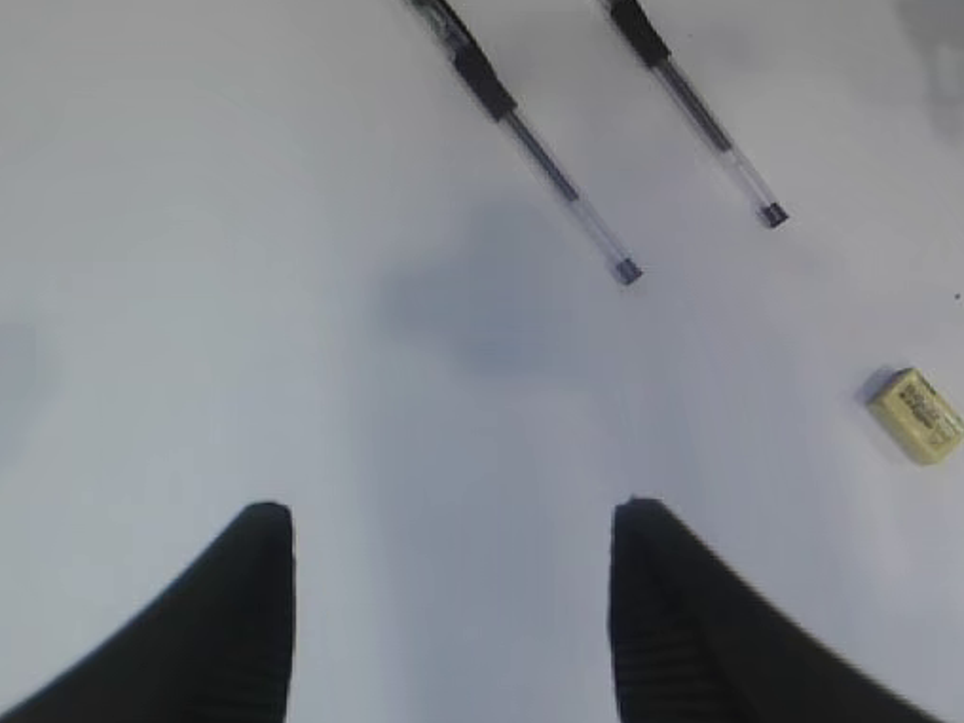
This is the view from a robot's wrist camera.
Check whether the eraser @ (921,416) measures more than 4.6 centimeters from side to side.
nope
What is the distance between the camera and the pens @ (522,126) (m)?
Depth: 0.371 meters.
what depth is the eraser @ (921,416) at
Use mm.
Looks like 366 millimeters.
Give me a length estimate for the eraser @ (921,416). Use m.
About 0.035 meters.
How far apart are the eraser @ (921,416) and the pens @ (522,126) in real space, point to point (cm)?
Estimated: 19.2 centimeters.
